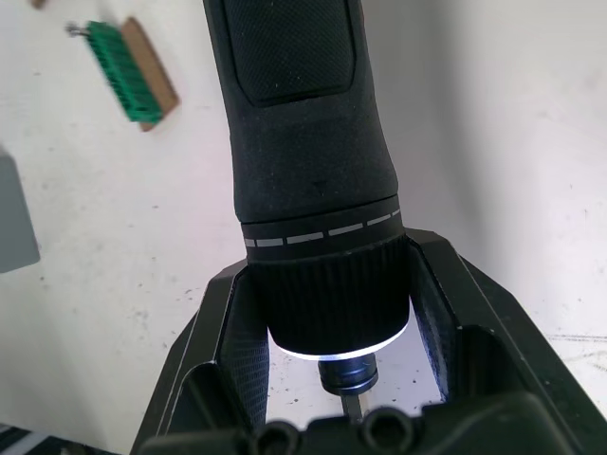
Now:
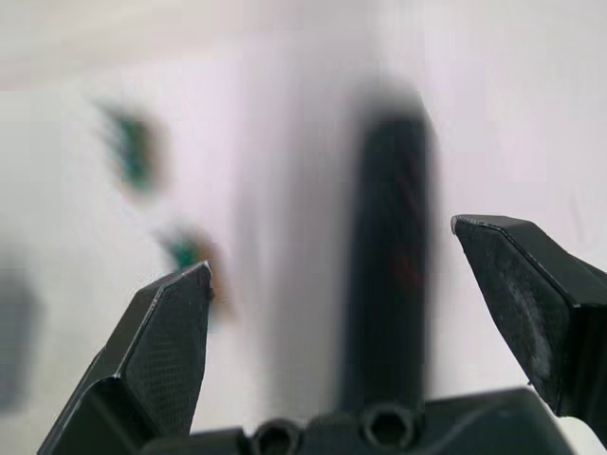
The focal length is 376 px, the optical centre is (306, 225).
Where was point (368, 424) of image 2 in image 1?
on the gripper
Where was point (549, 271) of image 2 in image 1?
on the gripper
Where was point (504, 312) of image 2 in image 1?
on the gripper
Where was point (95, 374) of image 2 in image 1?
on the gripper
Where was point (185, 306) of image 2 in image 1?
on the gripper
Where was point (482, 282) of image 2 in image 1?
on the gripper
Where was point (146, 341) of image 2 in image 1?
on the gripper
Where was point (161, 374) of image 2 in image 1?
on the gripper
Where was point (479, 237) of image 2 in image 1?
on the gripper
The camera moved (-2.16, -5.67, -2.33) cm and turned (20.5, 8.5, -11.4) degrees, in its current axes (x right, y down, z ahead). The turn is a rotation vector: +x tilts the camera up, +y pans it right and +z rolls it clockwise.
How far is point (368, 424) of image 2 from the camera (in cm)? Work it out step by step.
Same point in image 1: it moves with the camera, so can't triangulate
Estimated depth ≈ 5.9 cm
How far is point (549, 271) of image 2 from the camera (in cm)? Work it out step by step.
Same point in image 1: it moves with the camera, so can't triangulate
Estimated depth ≈ 6.7 cm
